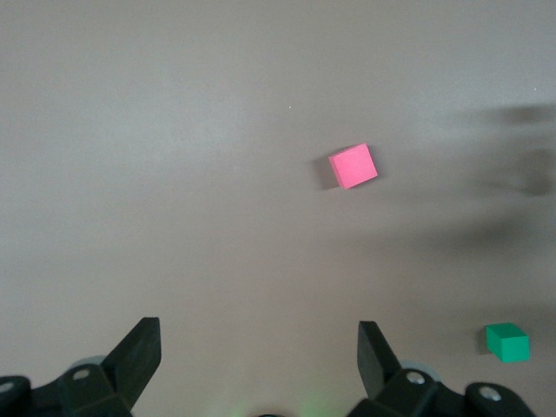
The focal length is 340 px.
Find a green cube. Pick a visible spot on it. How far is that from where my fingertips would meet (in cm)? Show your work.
Where the fingertips would meet: at (259, 339), depth ≈ 16.4 cm
Green cube: at (506, 340), depth ≈ 61.8 cm
Forward = object depth − fingertip depth = 61.8 − 16.4 = 45.4 cm
Right of the fingertips ≈ 42.9 cm
Down from the fingertips ≈ 17.6 cm
Distance = √(forward² + right² + down²) = √(45.4² + 42.9² + 17.6²) = 64.9 cm
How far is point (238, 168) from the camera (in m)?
0.630
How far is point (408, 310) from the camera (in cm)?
66.6
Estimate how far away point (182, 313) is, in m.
0.682
